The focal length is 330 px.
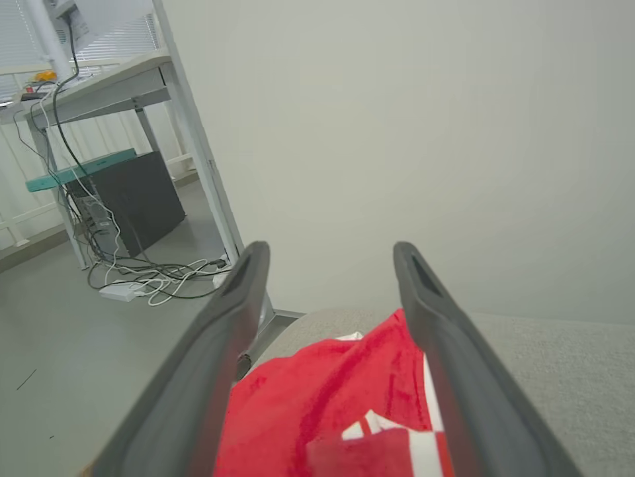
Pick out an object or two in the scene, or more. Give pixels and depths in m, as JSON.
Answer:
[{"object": "black box", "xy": [131, 199], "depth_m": 1.732}, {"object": "desk", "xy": [110, 83], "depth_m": 0.957}, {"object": "pale wall", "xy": [481, 132], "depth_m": 0.481}, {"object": "grey floor", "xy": [18, 371], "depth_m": 1.171}]

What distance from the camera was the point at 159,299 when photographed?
1347 mm

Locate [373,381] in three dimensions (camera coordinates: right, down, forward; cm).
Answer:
(3.3, 8.5, 19.1)

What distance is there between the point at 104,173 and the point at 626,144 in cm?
191.9

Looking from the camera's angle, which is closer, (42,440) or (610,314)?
(610,314)

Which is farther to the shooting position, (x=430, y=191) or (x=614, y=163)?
(x=430, y=191)

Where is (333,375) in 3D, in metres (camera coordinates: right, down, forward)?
(0.010, 0.081, 0.194)

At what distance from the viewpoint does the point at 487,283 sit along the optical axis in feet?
1.947

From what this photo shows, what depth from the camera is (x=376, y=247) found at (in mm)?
674

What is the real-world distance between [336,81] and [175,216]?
66.90 inches

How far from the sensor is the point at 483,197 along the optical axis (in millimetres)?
524

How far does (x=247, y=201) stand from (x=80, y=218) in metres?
1.412

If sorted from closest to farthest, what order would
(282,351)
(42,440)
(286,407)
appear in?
1. (286,407)
2. (282,351)
3. (42,440)

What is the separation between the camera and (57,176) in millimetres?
1469

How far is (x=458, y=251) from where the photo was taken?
59.3 cm

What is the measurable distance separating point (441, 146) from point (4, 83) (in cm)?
275.5

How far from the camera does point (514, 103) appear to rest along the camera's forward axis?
442 millimetres

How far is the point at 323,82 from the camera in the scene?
1.838 feet
